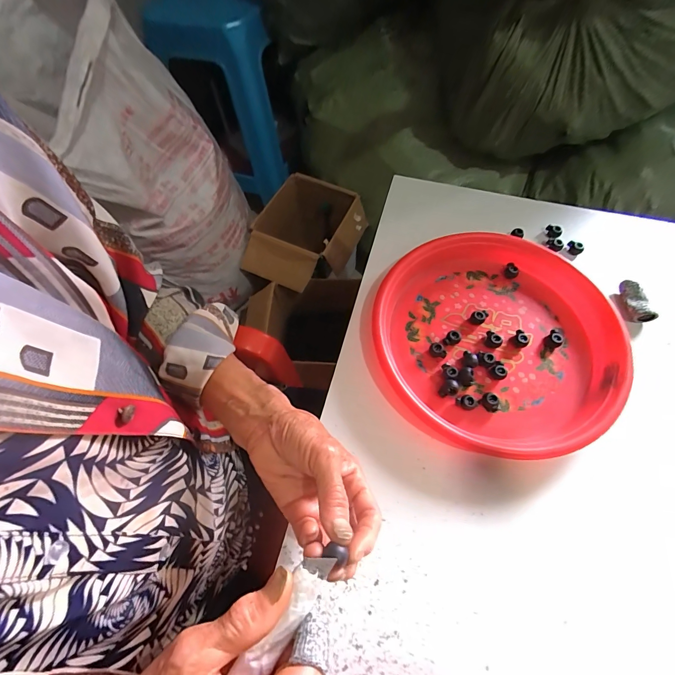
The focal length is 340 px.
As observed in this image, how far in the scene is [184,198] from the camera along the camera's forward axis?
625 millimetres

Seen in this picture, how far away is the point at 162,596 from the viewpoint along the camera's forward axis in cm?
27.1

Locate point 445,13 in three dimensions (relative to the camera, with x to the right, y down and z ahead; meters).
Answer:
(0.176, -0.527, 0.555)

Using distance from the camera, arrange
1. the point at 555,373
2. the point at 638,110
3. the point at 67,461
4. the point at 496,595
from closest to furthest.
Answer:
1. the point at 67,461
2. the point at 496,595
3. the point at 555,373
4. the point at 638,110

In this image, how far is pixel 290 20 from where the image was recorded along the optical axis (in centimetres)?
74.4

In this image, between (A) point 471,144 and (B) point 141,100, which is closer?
(B) point 141,100

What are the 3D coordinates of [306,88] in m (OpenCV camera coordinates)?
(-0.070, -0.564, 0.774)

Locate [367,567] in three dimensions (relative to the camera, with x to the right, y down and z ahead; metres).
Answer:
(0.026, 0.197, 0.292)

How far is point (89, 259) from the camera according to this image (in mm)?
228

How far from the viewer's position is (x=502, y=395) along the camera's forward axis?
0.35 metres

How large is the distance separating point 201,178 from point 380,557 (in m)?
0.65

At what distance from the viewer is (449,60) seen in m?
0.69

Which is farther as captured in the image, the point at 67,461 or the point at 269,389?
the point at 269,389

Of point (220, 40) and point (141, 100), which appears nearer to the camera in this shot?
point (141, 100)

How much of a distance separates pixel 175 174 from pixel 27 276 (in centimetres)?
51.1

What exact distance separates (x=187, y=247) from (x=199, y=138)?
19.1 centimetres

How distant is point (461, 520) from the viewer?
30.5 centimetres

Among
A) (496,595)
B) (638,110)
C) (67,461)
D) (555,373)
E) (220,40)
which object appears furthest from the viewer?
(220,40)

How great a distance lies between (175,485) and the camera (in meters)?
0.29

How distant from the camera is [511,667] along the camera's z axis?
26.3 cm

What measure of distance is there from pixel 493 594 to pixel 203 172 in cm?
72.2

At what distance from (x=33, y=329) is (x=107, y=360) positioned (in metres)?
0.05

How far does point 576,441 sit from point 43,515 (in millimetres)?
397
